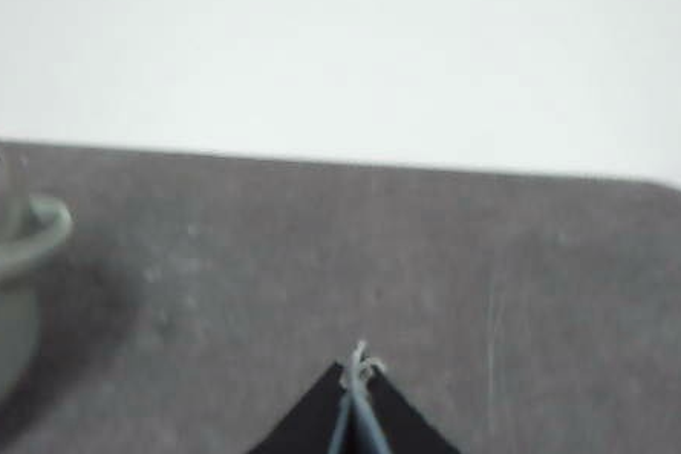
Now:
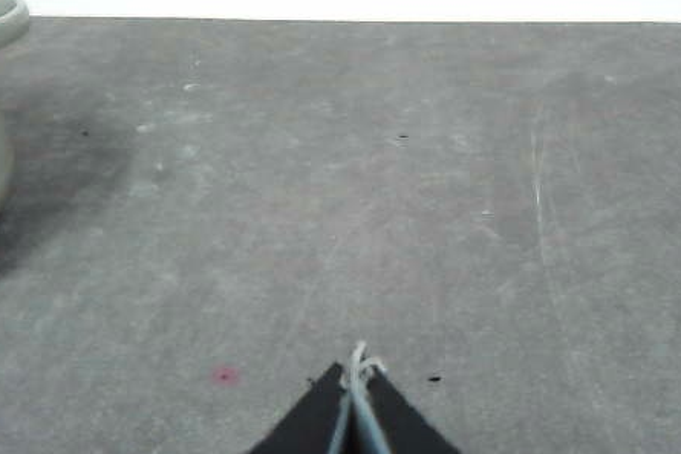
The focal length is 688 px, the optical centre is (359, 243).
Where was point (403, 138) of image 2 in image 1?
[378, 295]
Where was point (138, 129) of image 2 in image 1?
[145, 276]
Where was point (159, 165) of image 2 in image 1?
[164, 317]
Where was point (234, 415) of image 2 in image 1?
out of view
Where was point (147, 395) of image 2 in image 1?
out of view
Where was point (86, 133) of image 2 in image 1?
[99, 280]
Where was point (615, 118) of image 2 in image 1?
[564, 282]
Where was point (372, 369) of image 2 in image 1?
on the gripper
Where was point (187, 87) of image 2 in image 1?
[190, 231]
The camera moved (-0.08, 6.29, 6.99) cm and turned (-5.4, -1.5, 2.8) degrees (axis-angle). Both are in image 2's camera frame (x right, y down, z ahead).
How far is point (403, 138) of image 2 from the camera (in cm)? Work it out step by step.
Same point in image 1: (378, 295)
Lens distortion: small
Without the rotation = (378, 295) rotated by (5.4, 1.5, -2.8) degrees = (397, 229)
Disparity in y = 229 - 138 = 91 px
Pixels from centre = 229 - 243 = -14 px
Depth = (focal length * move down - pixels from centre * move ahead) / disparity = (688 * 6.29 - (-14) * 6.99) / 91 = (4327.52 - (-97.86)) / 91 = 4425.38 / 91 = 48.6 cm
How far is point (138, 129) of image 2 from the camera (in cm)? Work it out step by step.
Same point in image 1: (145, 276)
Lens distortion: small
Without the rotation = (145, 276) rotated by (5.4, 1.5, -2.8) degrees = (165, 221)
Disparity in y = 221 - 129 = 92 px
Pixels from centre = 221 - 243 = -22 px
Depth = (focal length * move down - pixels from centre * move ahead) / disparity = (688 * 6.29 - (-22) * 6.99) / 92 = (4327.52 - (-153.78)) / 92 = 4481.3 / 92 = 48.7 cm
